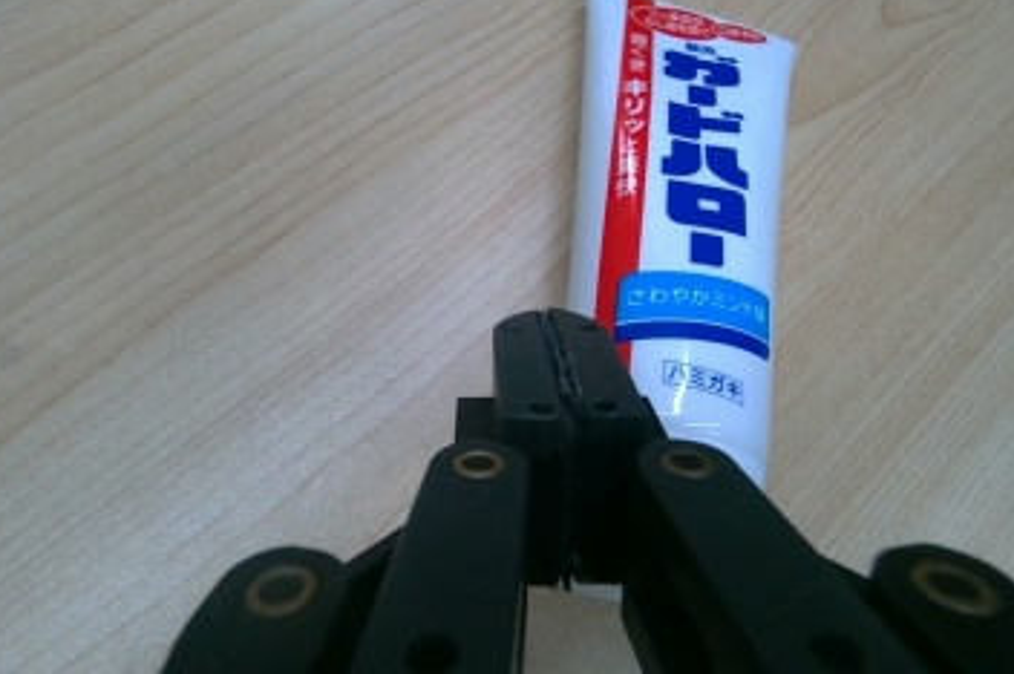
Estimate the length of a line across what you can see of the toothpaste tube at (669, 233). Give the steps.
Actual size ≈ 4.2 cm
Edge pixels: (578, 228), (776, 240)
Apparent size = √((776 − 578)² + (240 − 228)²) = 198 px
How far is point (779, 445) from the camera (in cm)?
14.1
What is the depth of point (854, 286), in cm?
15.7
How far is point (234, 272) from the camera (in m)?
0.142
